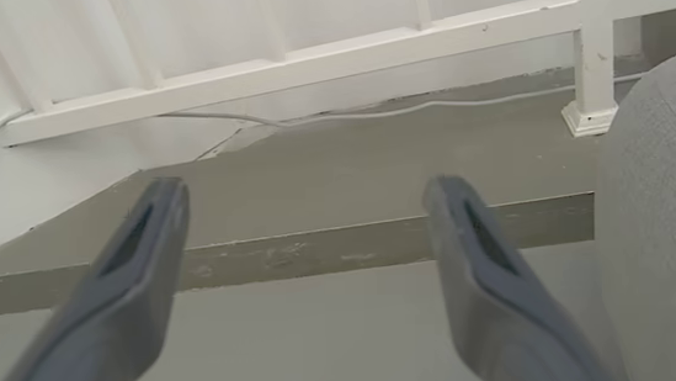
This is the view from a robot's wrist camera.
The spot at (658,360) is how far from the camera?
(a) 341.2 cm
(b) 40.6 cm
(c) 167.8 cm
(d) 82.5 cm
(b) 40.6 cm
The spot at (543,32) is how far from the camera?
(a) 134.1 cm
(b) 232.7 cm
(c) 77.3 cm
(c) 77.3 cm
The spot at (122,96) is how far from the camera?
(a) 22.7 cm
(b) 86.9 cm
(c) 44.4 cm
(b) 86.9 cm
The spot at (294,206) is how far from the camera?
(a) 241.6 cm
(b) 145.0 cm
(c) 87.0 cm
(c) 87.0 cm
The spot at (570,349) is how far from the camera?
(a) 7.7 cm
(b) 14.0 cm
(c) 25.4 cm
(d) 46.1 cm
(a) 7.7 cm
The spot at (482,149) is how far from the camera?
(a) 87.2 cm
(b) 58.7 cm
(a) 87.2 cm
